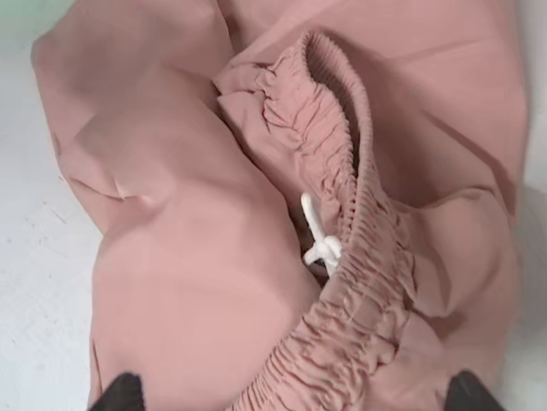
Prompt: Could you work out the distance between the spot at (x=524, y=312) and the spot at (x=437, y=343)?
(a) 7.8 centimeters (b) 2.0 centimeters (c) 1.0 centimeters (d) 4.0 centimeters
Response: (a)

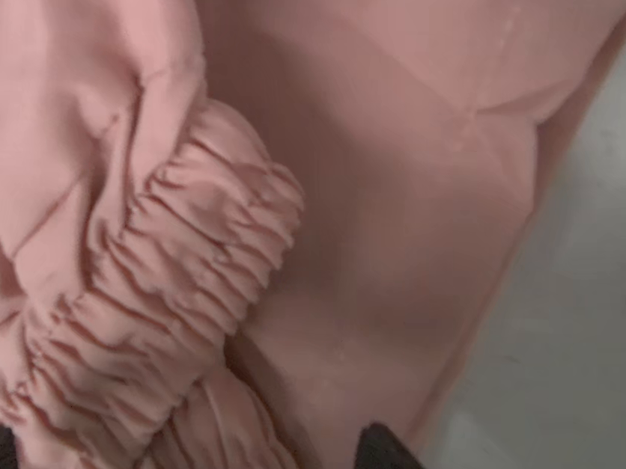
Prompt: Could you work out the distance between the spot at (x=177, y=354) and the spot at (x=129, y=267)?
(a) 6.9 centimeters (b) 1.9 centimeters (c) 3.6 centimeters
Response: (b)

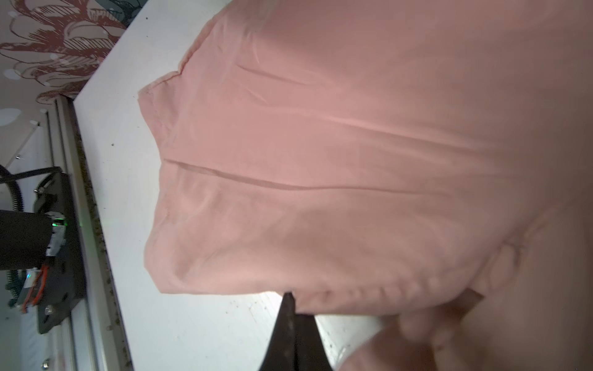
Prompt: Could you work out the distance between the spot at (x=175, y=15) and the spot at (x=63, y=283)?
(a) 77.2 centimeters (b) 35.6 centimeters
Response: (b)

